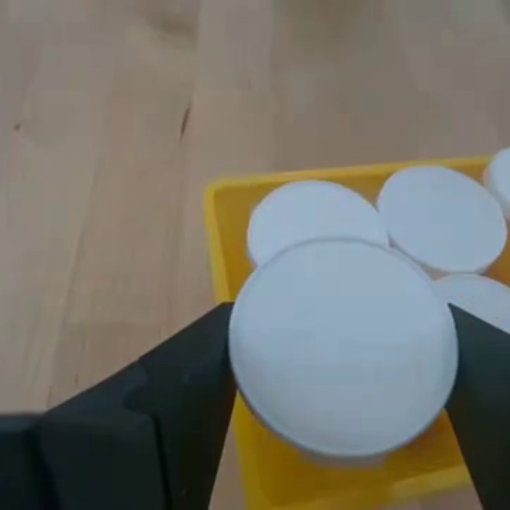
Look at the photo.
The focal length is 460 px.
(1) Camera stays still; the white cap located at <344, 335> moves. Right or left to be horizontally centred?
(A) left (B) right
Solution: (A)
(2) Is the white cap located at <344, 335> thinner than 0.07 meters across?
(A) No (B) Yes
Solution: (B)
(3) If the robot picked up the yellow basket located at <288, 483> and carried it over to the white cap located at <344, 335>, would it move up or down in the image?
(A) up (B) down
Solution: (A)
